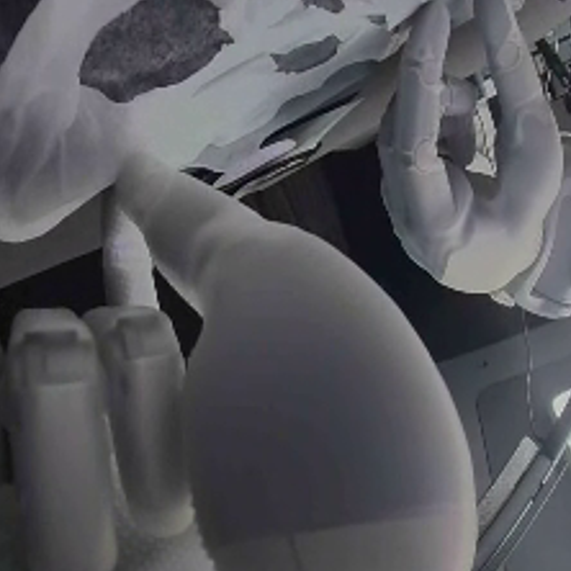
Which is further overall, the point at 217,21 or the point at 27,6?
the point at 217,21

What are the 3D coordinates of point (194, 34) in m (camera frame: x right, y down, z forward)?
(-0.022, -0.055, 0.083)

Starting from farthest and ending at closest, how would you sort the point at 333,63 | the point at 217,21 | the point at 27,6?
the point at 333,63
the point at 217,21
the point at 27,6

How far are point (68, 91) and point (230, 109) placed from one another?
3.74 inches

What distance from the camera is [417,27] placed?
15.0 centimetres

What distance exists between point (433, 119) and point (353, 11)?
0.070 m

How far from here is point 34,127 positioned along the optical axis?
0.068 meters

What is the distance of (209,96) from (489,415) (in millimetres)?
2379

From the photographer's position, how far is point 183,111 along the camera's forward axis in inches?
5.08

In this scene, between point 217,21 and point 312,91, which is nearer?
point 217,21

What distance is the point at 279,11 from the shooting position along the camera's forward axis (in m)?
0.095

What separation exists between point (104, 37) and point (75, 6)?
1.4 cm

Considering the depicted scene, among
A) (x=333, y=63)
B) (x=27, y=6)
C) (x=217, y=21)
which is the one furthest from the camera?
(x=333, y=63)

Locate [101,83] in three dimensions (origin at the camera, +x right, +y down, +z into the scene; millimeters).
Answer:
(-46, -44, 76)

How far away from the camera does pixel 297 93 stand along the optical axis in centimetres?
18.6

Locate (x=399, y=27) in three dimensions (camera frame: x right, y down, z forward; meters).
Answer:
(0.064, -0.103, 0.159)

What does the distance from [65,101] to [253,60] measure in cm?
7.1

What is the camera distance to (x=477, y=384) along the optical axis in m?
2.162

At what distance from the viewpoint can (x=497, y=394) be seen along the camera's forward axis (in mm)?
2043

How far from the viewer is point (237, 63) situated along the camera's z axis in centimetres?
11.5

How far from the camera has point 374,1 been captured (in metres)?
0.119

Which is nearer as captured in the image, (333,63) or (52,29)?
(52,29)
